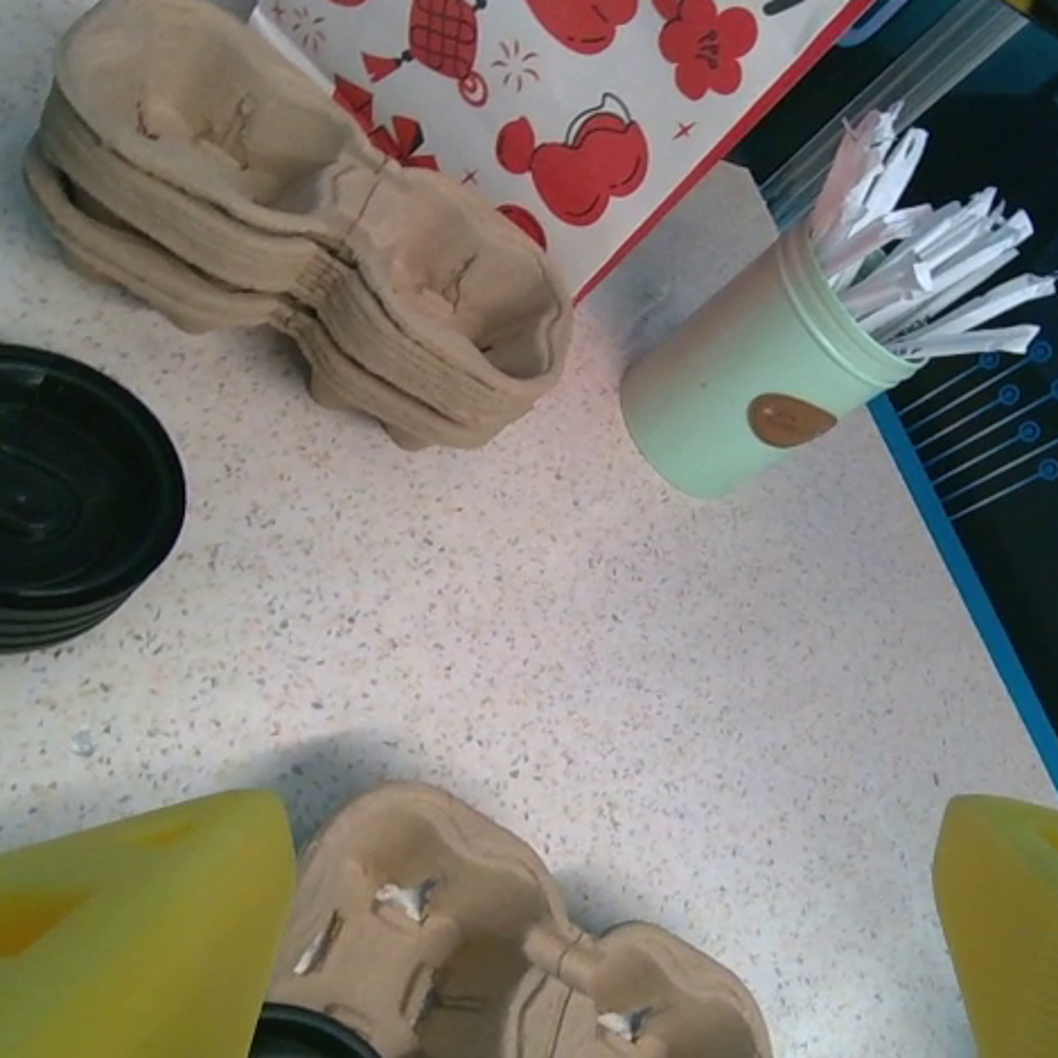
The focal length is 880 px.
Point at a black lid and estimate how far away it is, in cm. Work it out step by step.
Location: (30, 481)
Opposite edges: (31, 350), (31, 639)
Apparent size = 639 - 350 = 289 px
True size ≈ 9.2 cm
Distance from the camera = focal length · true size / apparent size = 880 · 9.2 / 289 = 28.0 cm
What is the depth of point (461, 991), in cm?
31.2
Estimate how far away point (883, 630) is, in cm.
62.6
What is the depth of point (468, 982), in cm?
31.4
